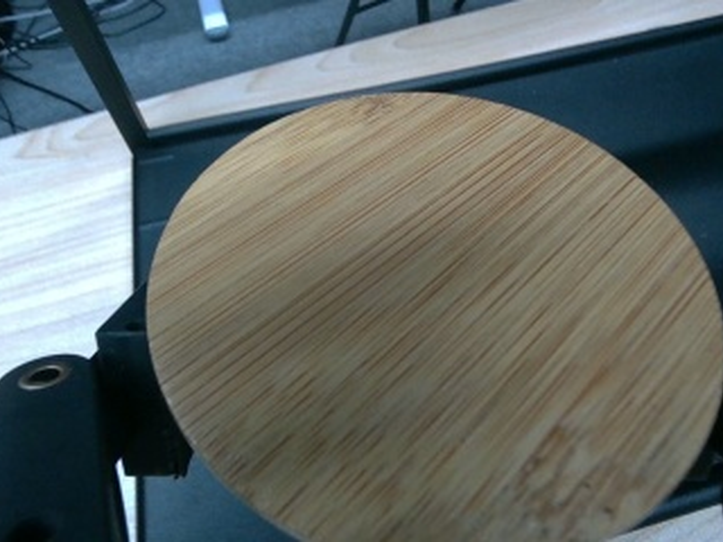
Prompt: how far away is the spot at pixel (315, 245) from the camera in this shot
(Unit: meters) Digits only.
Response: 0.075

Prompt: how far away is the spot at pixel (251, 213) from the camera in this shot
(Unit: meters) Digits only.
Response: 0.078

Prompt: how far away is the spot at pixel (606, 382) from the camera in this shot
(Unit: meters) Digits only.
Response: 0.065

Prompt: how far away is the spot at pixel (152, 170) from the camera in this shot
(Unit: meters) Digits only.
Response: 0.315

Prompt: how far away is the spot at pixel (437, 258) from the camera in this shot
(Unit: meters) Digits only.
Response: 0.074

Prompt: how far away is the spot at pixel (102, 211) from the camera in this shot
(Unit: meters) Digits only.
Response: 0.299

